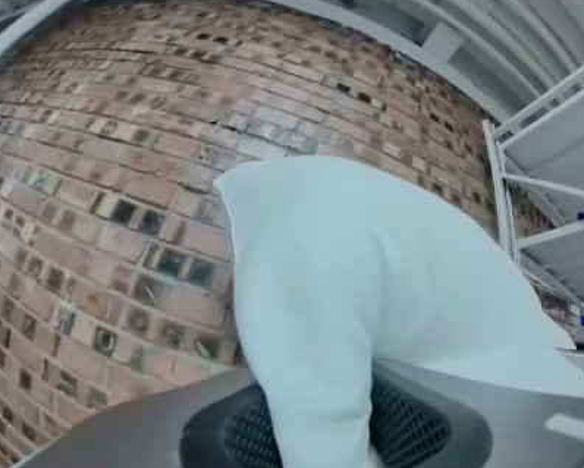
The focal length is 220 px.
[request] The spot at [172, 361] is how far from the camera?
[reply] The camera is 344 mm from the spot at [172, 361].
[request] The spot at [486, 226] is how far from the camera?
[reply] The camera is 572 mm from the spot at [486, 226].
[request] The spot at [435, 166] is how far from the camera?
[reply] The camera is 609 mm from the spot at [435, 166].
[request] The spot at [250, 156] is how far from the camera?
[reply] The camera is 505 mm from the spot at [250, 156].
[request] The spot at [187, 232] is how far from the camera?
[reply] The camera is 427 mm from the spot at [187, 232].
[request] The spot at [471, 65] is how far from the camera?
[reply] The camera is 983 mm from the spot at [471, 65].
